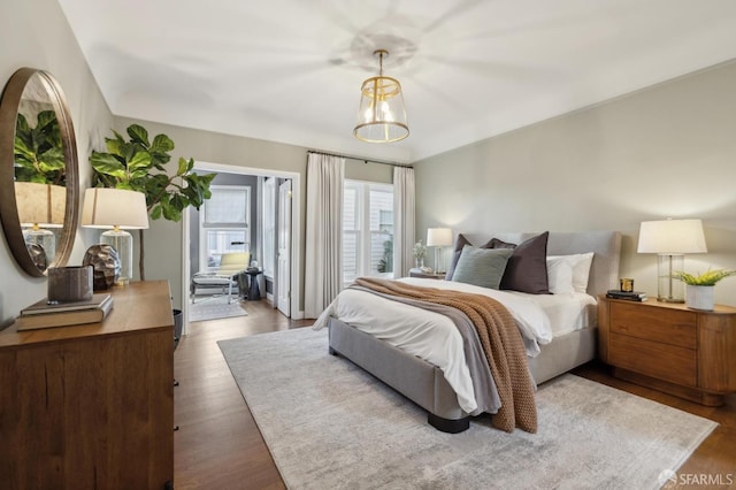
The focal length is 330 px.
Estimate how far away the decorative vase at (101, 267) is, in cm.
202.7
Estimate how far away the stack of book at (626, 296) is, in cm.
275.6
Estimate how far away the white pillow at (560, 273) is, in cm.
312.1
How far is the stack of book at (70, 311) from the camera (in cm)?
113.1
